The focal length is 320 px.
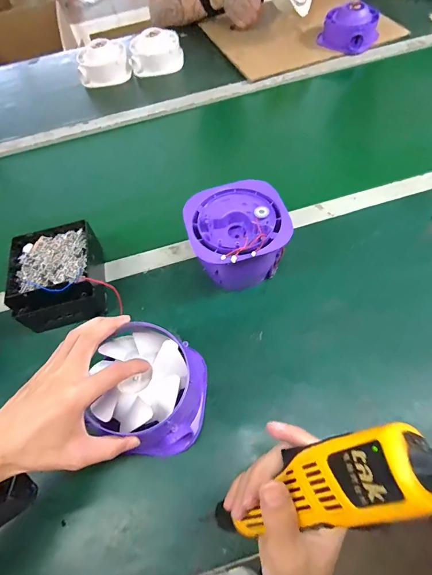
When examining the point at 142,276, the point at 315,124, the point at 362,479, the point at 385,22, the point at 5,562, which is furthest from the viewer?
the point at 315,124

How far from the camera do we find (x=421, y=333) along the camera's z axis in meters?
0.44

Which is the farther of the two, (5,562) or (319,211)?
(319,211)

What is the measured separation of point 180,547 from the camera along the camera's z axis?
1.131 feet

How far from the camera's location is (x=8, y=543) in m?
0.35

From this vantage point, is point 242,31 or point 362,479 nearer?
point 362,479

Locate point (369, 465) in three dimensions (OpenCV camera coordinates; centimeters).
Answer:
(7.8, 9.0, 16.3)

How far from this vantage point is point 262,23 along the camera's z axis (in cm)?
91.3

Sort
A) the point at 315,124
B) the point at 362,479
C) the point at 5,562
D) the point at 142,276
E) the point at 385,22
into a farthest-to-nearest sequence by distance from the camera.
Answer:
1. the point at 315,124
2. the point at 385,22
3. the point at 142,276
4. the point at 5,562
5. the point at 362,479

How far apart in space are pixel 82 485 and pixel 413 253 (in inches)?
22.38

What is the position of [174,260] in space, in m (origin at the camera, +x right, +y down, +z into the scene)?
(-0.069, -0.046, 0.536)

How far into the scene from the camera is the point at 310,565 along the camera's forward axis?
0.677 feet

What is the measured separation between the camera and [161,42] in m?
0.85

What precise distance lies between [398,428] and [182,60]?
1.00 meters

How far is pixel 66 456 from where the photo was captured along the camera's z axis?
0.912ft

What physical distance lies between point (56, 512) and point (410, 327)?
0.50 m

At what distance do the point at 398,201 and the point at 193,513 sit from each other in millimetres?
556

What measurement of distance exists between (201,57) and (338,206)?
0.68 m

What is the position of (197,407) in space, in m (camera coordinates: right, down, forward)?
(-0.023, 0.150, 0.404)

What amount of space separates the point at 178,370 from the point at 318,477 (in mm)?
203

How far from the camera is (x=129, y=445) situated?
0.31 metres

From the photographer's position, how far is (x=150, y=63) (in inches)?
32.68
